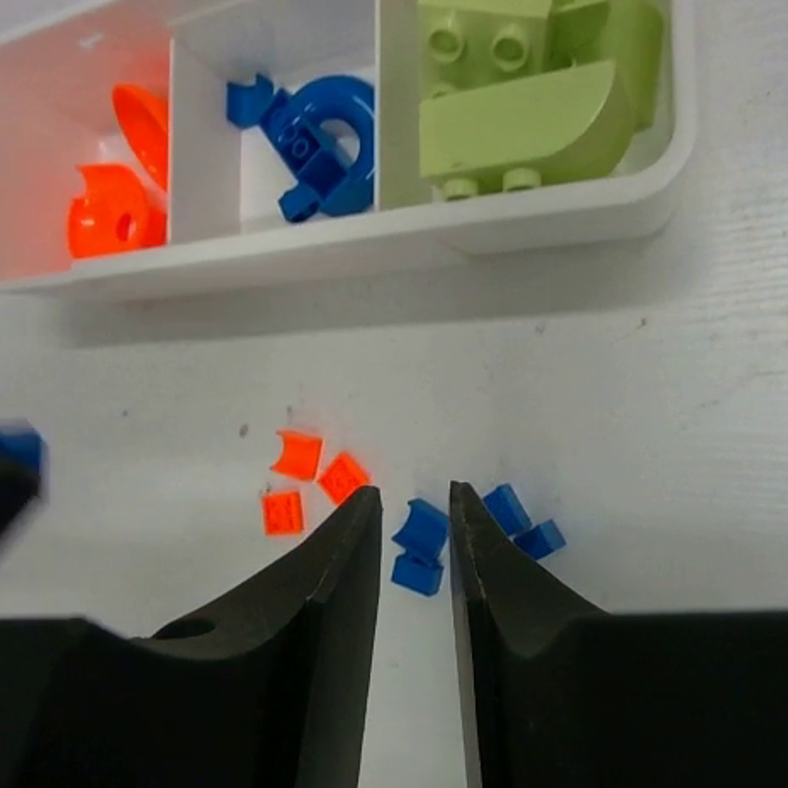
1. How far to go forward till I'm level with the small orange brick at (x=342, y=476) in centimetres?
6.1 centimetres
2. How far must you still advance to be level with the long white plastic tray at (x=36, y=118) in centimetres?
20.0 centimetres
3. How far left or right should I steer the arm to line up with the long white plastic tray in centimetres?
left: 16.6 centimetres
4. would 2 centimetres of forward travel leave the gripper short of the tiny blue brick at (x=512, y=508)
yes
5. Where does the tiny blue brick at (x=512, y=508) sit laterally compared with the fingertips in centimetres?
right: 2.9 centimetres
